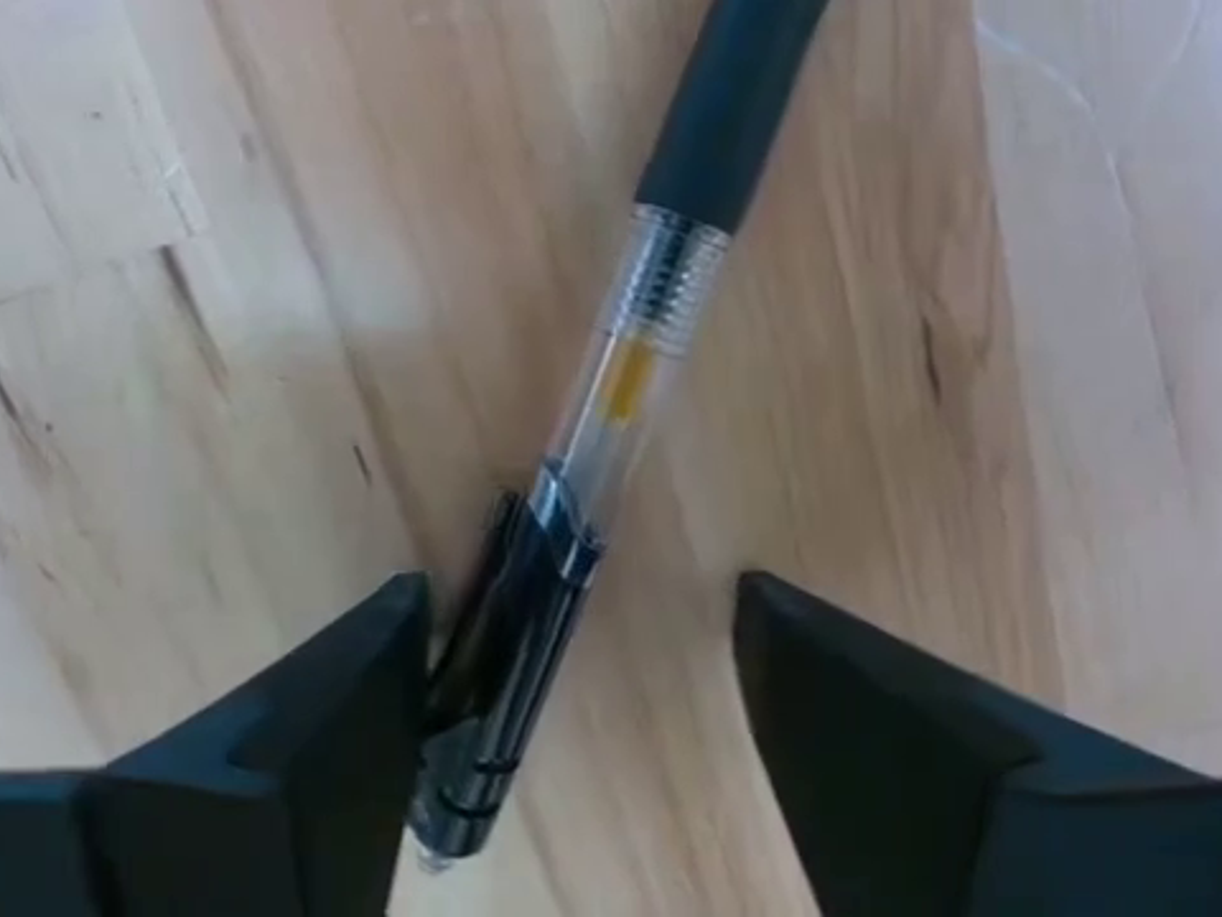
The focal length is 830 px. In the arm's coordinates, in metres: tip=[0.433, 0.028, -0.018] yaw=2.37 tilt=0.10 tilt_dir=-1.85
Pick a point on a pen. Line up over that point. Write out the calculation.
Pen: pixel (548, 533)
Spot straight below the gripper: (578, 611)
Gap right in the image ≈ -0.005 m
Gap up in the image ≈ 0.018 m
Image right, in the arm's axes = (cos(yaw), sin(yaw)) = (cos(2.37), sin(2.37)) = (-0.717, 0.697)
Image up, in the arm's axes = (-sin(yaw), cos(yaw)) = (-0.697, -0.717)
Move = gap right × image right + gap up × image up = -0.005 × (-0.717, 0.697) + 0.018 × (-0.697, -0.717) = (-0.009, -0.016) m
New position = tip + move = (0.433, 0.028) + (-0.009, -0.016) = (0.424, 0.012) m
Distance to move = √((-0.009)² + (-0.016)²) = 0.018 m
Lined up to begin with (within 0.02 m)? 0.018 < 0.02, so yes
